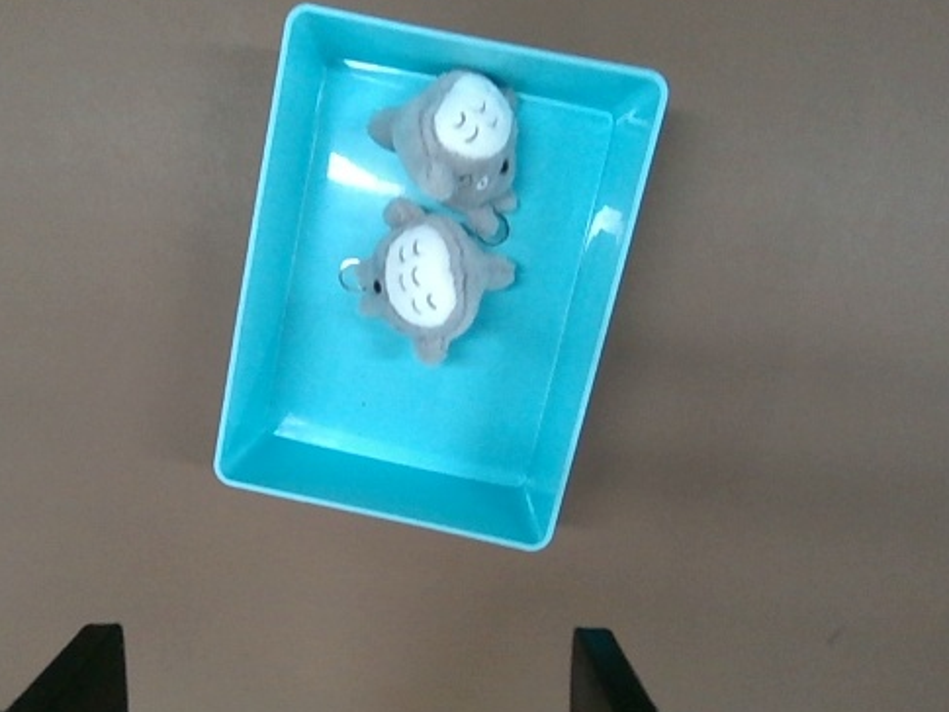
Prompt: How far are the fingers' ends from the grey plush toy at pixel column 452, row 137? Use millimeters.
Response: around 404 mm

